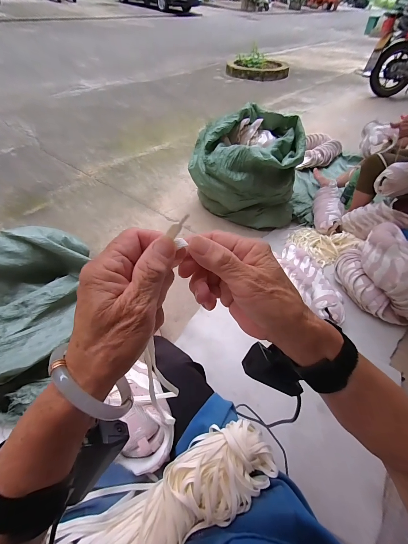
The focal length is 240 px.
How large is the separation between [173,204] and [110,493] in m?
1.51

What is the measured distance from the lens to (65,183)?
1878mm

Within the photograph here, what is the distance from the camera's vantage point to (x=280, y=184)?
1.33 meters

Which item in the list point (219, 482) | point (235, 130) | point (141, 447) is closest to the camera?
point (219, 482)

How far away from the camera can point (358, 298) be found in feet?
3.55

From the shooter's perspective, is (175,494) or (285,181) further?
(285,181)

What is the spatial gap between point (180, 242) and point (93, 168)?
7.286 ft

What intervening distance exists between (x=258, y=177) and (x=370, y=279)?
2.372 feet

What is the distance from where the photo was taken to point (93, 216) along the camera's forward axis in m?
1.54

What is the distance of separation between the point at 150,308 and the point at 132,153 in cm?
241.8

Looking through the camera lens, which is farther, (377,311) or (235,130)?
(235,130)

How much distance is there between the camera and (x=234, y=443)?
41.1cm

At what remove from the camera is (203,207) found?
5.401ft

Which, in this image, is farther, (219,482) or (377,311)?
(377,311)

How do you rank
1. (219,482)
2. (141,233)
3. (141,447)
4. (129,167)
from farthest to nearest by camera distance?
1. (129,167)
2. (141,447)
3. (219,482)
4. (141,233)

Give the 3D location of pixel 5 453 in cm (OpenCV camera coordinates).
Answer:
(-12.6, 11.4, 15.3)

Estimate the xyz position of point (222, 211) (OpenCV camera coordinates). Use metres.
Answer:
(0.117, -0.377, 1.513)

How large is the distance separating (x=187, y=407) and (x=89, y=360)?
40.9 cm

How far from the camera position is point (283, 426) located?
80.3 cm

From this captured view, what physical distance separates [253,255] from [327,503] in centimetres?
88.4

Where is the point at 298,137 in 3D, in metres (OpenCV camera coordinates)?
(0.510, -0.724, 1.305)

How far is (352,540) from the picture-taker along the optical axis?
63.3 cm

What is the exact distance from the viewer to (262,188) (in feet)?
4.16
